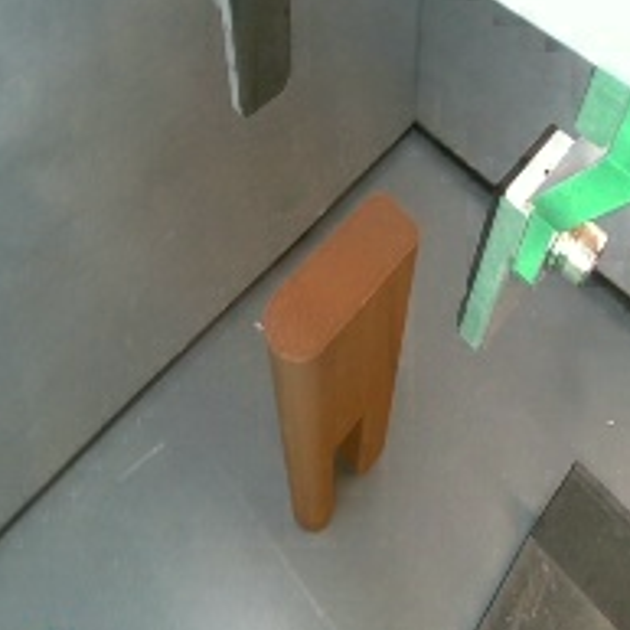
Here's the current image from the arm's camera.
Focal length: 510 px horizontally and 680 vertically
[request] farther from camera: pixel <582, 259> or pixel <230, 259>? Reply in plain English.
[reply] Pixel <230, 259>, it's more distant.
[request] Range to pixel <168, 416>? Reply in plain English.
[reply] That's 32.1 centimetres.
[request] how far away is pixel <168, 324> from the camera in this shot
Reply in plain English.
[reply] Around 32.5 centimetres.
